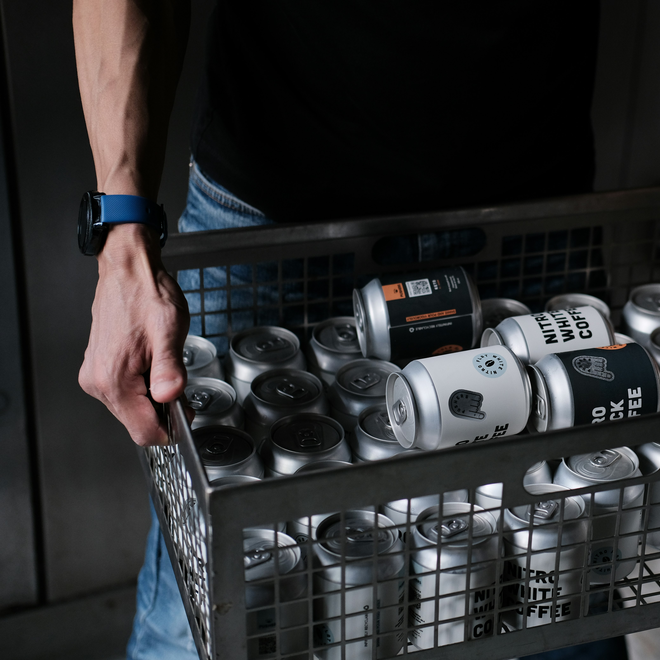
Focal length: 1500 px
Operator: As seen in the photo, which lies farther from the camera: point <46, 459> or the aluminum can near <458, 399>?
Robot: point <46, 459>
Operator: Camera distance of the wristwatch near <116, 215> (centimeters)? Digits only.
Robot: 108.5
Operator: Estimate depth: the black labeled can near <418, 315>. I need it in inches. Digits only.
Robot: 48.5
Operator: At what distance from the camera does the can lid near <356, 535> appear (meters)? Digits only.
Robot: 1.044
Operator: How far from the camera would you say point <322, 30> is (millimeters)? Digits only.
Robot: 1286
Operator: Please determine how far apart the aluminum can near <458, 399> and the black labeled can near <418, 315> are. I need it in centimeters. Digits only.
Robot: 16.0
